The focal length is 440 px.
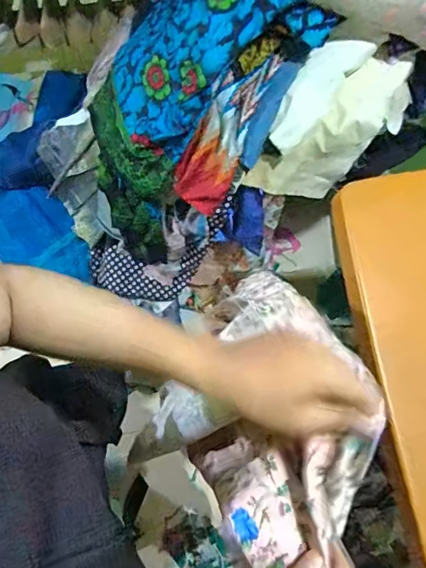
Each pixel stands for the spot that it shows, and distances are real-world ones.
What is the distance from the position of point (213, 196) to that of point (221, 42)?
31.3 cm

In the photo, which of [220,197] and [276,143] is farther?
[220,197]

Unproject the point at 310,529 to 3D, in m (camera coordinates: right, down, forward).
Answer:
(0.065, 0.180, 0.352)

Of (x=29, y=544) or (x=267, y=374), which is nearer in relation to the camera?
(x=29, y=544)

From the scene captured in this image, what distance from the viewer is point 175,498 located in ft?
3.970

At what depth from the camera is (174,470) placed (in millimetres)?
1215

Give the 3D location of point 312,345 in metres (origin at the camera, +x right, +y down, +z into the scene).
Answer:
(0.065, 0.043, 0.340)

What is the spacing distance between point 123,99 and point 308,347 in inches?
32.82

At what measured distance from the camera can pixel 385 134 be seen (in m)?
0.935

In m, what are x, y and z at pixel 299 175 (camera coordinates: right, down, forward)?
(0.162, -0.227, 0.969)

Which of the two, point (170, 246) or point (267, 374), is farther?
point (170, 246)

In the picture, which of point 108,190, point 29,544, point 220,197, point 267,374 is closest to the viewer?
point 29,544

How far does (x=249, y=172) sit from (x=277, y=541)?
732 millimetres

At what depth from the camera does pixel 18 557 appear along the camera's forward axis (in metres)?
0.240

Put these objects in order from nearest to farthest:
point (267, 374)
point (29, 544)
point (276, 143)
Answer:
point (29, 544), point (267, 374), point (276, 143)

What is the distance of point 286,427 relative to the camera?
34.3 cm

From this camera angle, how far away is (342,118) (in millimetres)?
870

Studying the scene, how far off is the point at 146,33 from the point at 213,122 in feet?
0.872

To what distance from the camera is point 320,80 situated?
83.9cm

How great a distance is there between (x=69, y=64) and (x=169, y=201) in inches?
33.73

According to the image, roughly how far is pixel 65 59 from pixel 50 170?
1.631 ft

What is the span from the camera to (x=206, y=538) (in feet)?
3.899

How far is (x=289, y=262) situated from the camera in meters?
1.473
